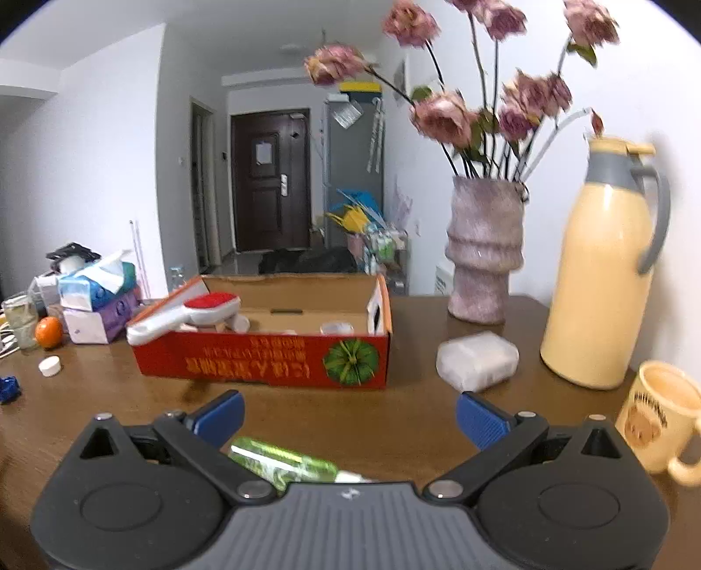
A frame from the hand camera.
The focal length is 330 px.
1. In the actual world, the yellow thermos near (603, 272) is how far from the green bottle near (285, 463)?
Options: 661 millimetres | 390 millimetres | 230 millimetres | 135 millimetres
390 millimetres
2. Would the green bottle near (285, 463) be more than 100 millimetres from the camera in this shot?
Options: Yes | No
Yes
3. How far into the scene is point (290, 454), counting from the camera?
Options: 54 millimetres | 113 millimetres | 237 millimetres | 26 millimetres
237 millimetres
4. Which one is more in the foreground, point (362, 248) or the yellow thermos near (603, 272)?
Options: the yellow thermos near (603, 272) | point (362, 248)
the yellow thermos near (603, 272)
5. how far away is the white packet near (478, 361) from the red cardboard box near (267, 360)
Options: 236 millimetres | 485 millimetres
236 millimetres
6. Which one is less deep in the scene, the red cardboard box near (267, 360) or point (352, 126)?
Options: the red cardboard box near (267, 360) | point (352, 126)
the red cardboard box near (267, 360)
